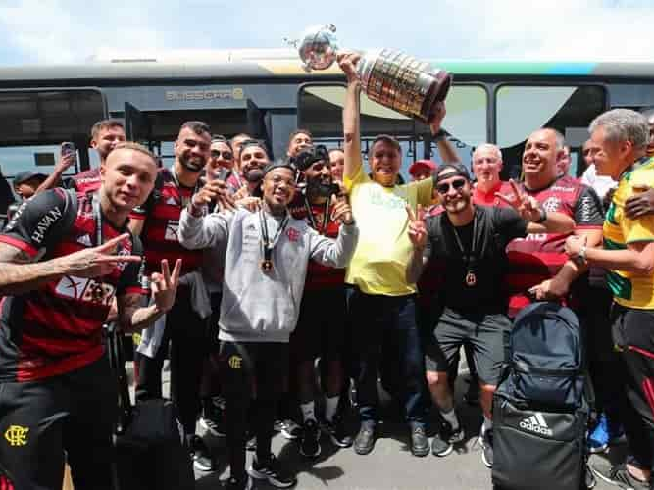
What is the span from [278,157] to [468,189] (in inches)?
105

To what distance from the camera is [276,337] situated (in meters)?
2.60

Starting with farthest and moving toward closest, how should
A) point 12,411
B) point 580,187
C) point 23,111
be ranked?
1. point 23,111
2. point 580,187
3. point 12,411

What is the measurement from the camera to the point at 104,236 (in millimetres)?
1868

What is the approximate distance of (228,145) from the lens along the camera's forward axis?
3.94 metres

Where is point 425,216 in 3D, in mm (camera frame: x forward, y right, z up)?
(3359, 741, 219)

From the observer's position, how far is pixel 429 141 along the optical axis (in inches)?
206

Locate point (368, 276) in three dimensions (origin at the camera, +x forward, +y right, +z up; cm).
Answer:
(315, 29, -23)

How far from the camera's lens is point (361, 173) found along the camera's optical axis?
335 cm

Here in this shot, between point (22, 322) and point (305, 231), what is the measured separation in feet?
5.01

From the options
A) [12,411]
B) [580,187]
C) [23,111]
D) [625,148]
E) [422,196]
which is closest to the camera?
[12,411]

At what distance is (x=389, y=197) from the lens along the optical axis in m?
3.26

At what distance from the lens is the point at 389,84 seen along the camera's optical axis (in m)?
3.14

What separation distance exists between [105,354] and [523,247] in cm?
255

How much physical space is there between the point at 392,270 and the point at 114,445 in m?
1.93

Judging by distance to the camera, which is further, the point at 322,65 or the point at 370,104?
the point at 370,104

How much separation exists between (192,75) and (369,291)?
3.29 m

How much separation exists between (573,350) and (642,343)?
0.34 metres

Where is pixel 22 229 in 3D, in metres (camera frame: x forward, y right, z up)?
(1.63, -1.11, 0.06)

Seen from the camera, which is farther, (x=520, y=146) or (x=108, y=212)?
(x=520, y=146)

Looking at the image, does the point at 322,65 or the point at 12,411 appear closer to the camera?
the point at 12,411

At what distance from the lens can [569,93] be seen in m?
5.10

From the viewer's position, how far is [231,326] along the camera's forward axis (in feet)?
8.46
